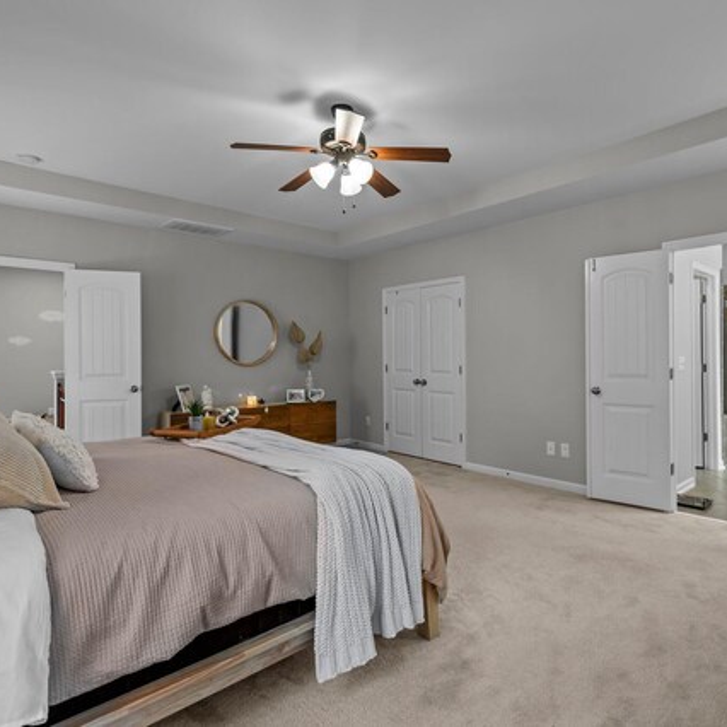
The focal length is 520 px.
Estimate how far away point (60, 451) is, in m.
1.917
